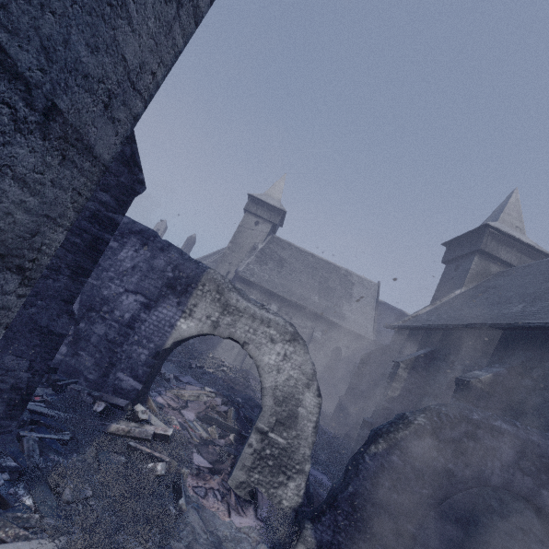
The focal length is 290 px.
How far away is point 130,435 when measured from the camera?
6.05 meters

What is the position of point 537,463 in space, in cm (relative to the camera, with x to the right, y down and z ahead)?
(488, 352, 557)

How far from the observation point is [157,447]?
6.23m

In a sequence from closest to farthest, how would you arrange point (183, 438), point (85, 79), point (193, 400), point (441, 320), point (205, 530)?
point (85, 79) → point (205, 530) → point (183, 438) → point (193, 400) → point (441, 320)

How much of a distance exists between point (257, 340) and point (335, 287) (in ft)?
73.7

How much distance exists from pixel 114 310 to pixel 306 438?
18.7 feet

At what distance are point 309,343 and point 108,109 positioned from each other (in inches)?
958

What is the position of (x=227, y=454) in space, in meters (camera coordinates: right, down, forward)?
(-1.24, 4.79, 7.76)

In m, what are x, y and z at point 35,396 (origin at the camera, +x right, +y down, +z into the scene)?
(-5.23, 2.67, 6.30)

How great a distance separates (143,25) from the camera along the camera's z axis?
2138 millimetres

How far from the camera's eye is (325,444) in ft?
41.7

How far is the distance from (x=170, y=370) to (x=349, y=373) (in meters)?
16.6

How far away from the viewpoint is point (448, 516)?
806 centimetres

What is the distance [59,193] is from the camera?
2.11 metres

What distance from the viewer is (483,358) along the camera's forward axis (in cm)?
1033

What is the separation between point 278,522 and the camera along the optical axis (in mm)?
6036

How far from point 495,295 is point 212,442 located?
13.7 metres

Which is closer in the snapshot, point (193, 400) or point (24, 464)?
point (24, 464)

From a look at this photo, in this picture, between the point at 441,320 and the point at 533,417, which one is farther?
the point at 441,320

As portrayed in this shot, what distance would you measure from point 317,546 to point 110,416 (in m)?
5.04

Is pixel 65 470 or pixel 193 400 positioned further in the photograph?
pixel 193 400

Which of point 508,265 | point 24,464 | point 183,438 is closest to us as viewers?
point 24,464

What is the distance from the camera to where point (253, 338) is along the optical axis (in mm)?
7318
